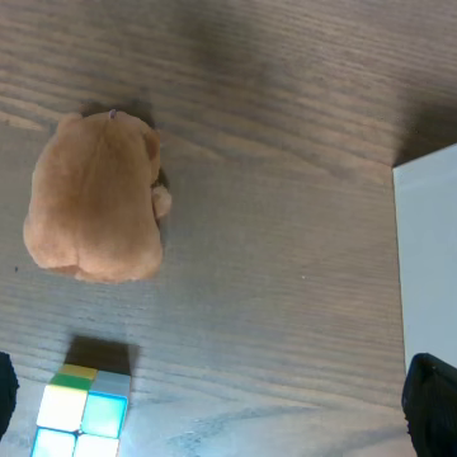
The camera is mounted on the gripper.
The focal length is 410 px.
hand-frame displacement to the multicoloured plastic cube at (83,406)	Left 7.4 cm, down 13.6 cm, forward 10.7 cm
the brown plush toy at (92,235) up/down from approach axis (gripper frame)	Down 3.1 cm
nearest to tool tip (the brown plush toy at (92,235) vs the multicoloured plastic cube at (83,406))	The brown plush toy
